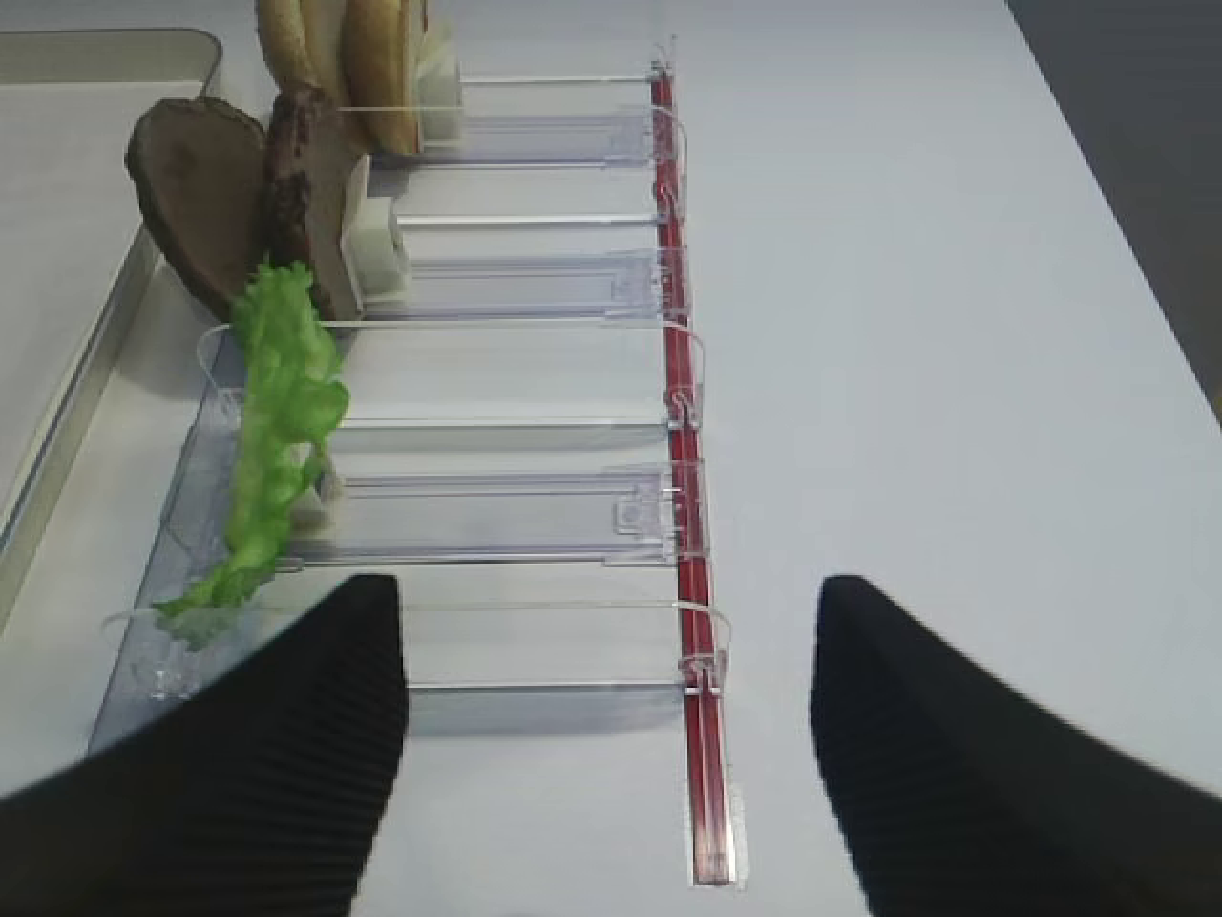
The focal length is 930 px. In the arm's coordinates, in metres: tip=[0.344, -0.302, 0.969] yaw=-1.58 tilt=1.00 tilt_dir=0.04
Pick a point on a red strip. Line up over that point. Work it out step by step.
Red strip: at (701, 707)
Spot straight below the gripper: (646, 878)
Gap right in the image ≈ 0.018 m
Gap up in the image ≈ 0.048 m
Image right, in the arm's axes = (cos(yaw), sin(yaw)) = (cos(-1.58), sin(-1.58)) = (-0.009, -1.000)
Image up, in the arm's axes = (-sin(yaw), cos(yaw)) = (1.000, -0.009)
Move = gap right · image right + gap up · image up = 0.018 · (-0.009, -1.000) + 0.048 · (1.000, -0.009) = (0.048, -0.018) m
Goal = tip + move = (0.344, -0.302) + (0.048, -0.018) = (0.392, -0.320) m
Distance to move = √(0.048² + (-0.018)²) = 0.051 m
Lined up already (within 0.02 m)? 0.051 ≥ 0.02, so no
